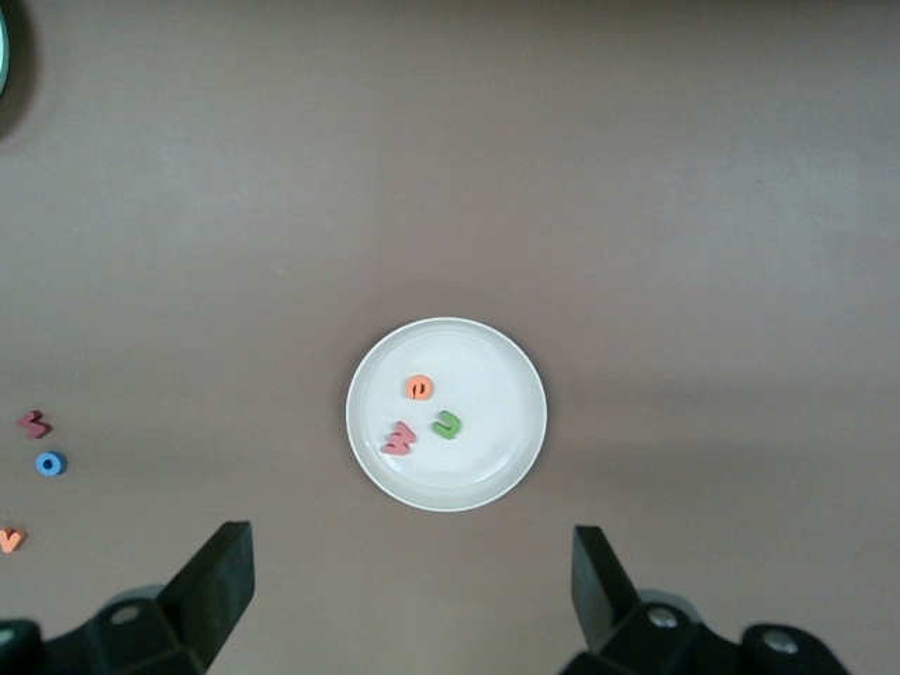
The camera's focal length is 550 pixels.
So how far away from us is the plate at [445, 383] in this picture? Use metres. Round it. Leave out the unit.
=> 0.55
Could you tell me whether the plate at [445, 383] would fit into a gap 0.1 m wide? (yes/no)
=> No
